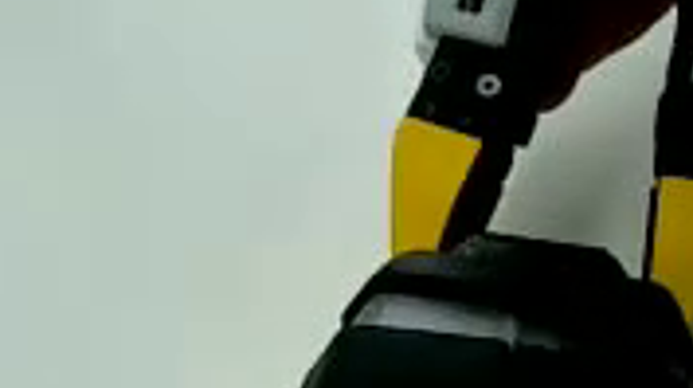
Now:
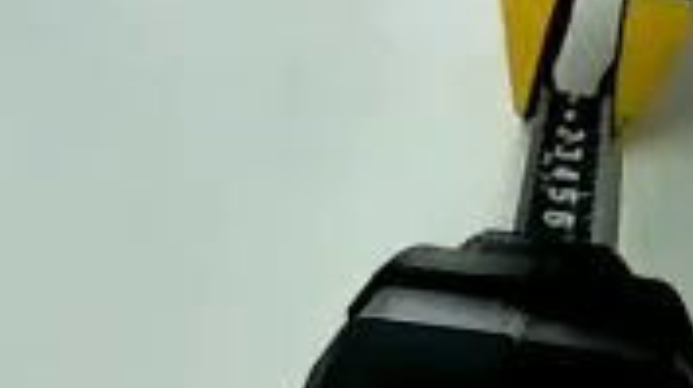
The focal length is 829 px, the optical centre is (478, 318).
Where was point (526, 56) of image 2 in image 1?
hidden
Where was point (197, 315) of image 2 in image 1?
[204, 323]
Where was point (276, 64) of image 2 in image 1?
[283, 78]
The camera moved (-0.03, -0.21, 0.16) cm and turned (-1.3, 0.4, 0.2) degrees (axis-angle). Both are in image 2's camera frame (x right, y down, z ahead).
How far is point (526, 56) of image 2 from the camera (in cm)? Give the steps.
Match in image 1: hidden, so can't triangulate
Depth by eye ≈ 25.3 cm
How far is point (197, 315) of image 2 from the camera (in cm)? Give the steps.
Match in image 1: (204, 323)
Lens distortion: too large to triangulate
Depth by eye ≈ 19.9 cm
